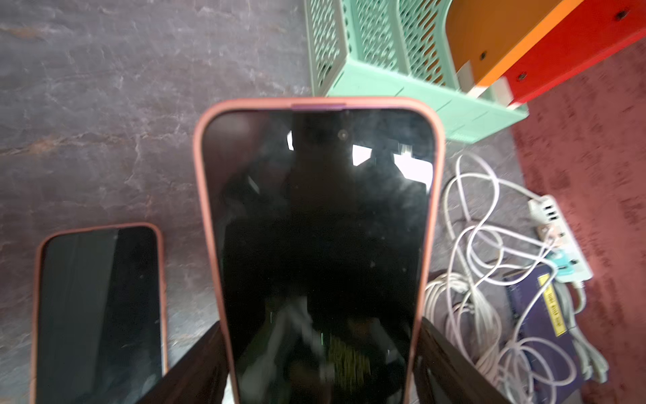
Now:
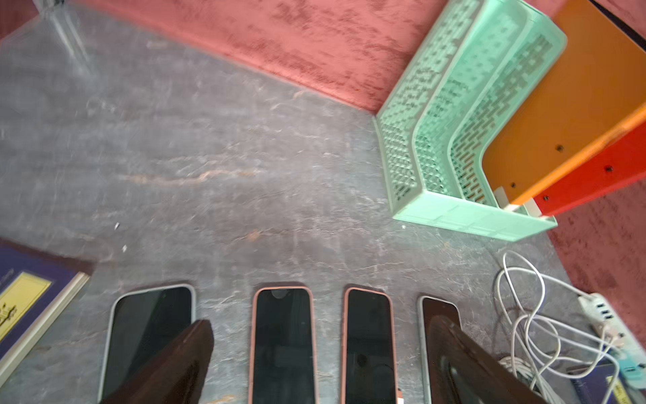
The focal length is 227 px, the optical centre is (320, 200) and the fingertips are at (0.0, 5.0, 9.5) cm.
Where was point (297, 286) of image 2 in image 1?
[139, 222]
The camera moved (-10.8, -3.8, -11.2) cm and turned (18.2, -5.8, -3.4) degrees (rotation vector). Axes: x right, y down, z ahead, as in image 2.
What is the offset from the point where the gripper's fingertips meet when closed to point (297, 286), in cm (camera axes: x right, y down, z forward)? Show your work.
Same point in image 1: (139, 222)
Lens distortion: small
With the camera's turn undone = (139, 222) rotated by (-18.2, 5.8, 3.4) degrees = (159, 284)
Parallax in x = 159 − 297 = -138 px
Pixels from centre = 159 − 320 = -161 px
Depth = (focal length × move right − pixels from centre × move ahead) ÷ parallax = (227 × (-10.8) − (-161) × (-11.2)) ÷ (-138) = (-2451.6 − 1803.2) ÷ (-138) = -4254.8 ÷ (-138) = 30.8 cm
Right of the camera ≈ -3.2 cm
Down from the camera ≈ 11.0 cm
Offset = (right, down, depth) − fingertips = (-3.2, 11.0, 30.8) − (0.0, 5.0, 9.5) = (-3.2, 6.0, 21.3) cm
Between the fingers? no
